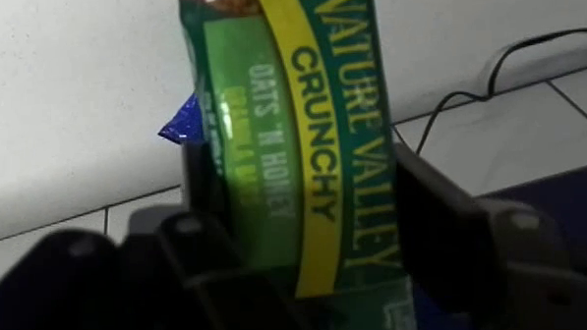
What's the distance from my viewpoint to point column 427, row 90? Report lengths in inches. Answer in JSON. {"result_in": 38.6}
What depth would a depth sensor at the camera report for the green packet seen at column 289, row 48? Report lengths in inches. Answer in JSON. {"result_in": 5.6}
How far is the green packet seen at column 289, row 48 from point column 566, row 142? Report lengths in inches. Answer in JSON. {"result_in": 32.8}
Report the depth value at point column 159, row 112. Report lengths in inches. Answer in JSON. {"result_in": 36.2}
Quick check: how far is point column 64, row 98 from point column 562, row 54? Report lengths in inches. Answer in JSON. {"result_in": 25.4}
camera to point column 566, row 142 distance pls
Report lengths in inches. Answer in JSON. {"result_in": 35.9}
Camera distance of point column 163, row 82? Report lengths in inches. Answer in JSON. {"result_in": 35.3}
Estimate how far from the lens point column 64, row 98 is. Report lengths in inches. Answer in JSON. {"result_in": 34.7}
